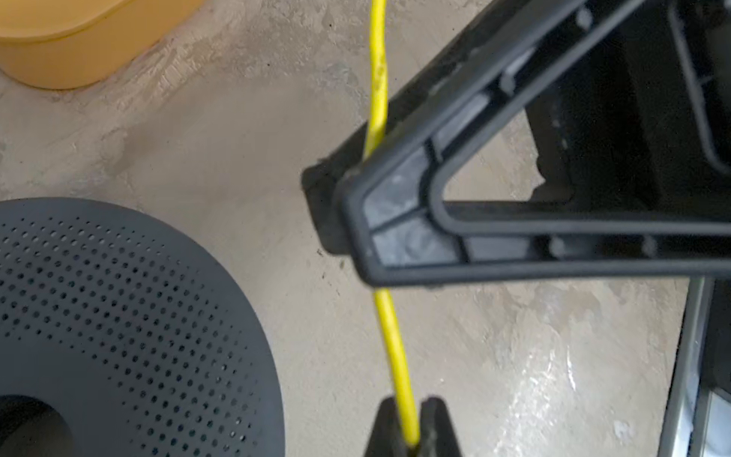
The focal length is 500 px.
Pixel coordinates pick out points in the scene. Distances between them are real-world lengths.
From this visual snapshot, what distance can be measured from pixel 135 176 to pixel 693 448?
366 millimetres

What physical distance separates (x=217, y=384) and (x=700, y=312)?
305mm

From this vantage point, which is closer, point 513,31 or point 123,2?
point 513,31

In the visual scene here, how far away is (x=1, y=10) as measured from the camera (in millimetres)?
333

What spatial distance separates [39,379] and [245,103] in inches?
7.24

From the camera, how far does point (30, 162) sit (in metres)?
0.307

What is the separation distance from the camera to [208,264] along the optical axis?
235 mm

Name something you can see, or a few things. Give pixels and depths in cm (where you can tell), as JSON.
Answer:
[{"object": "yellow cable", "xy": [379, 17]}, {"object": "perforated grey spool", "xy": [38, 298], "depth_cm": 22.2}, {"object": "yellow bin", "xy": [62, 49], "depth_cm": 27.7}]

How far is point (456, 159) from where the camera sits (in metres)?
0.076

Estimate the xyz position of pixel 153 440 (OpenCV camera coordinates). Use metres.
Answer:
(-0.077, 0.071, 0.212)

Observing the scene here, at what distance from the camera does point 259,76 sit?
1.137 ft

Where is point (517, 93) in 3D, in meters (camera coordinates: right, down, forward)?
(0.024, -0.020, 0.076)

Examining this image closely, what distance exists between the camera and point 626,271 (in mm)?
82

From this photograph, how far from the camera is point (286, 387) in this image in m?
0.288

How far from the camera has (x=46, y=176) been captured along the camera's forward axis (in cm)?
30.6

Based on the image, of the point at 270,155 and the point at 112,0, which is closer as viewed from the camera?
the point at 112,0

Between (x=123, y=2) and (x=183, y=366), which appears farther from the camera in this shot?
(x=123, y=2)

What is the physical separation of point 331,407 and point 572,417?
0.140 metres
